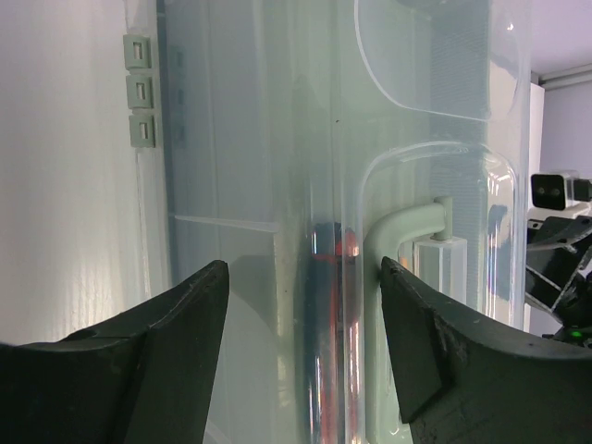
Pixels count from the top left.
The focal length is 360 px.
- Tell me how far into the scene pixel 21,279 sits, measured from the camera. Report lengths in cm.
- Approximately 24 centimetres
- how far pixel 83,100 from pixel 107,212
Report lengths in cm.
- Approximately 8 centimetres
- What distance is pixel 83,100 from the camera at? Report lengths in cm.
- Approximately 25 centimetres
